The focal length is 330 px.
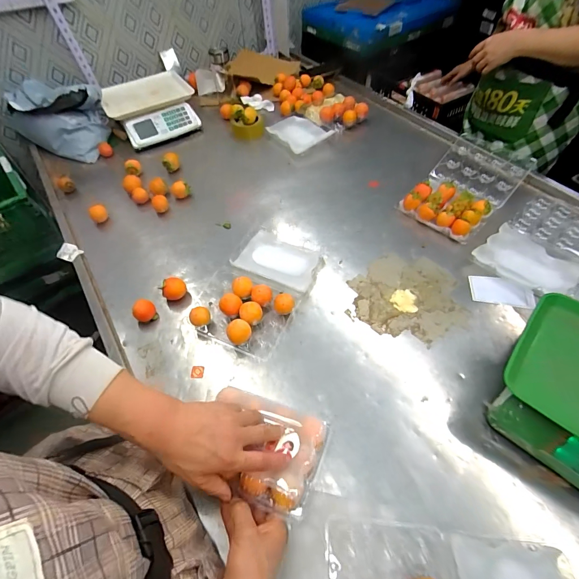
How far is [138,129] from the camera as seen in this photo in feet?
3.28

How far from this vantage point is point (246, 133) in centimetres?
103.1

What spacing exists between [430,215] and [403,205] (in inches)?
2.60

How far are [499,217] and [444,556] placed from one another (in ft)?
2.19

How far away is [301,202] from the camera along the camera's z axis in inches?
32.65

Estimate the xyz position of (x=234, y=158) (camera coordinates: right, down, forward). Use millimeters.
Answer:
(-167, -402, 1017)

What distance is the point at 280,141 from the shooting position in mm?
1012

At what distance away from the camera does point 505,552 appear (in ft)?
1.41

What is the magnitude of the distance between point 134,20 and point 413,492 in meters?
1.54

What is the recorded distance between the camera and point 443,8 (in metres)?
1.38

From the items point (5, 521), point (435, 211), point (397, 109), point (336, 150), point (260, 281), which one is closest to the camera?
point (5, 521)

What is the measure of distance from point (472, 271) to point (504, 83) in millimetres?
616

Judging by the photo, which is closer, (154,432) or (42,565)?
(42,565)

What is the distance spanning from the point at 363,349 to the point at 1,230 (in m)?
1.01

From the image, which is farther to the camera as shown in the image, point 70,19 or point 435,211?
point 70,19

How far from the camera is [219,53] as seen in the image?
100.7 centimetres

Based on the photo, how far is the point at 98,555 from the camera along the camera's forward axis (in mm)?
215

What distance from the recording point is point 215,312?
0.65m

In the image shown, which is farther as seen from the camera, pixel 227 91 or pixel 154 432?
pixel 227 91

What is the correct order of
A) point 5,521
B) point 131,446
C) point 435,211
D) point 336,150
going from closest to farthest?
1. point 5,521
2. point 131,446
3. point 435,211
4. point 336,150

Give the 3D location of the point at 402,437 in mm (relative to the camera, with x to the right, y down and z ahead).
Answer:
(176, 231, 519)

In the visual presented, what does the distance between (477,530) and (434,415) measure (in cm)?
15.3

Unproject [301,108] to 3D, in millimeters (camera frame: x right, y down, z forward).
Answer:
(38, -595, 1097)
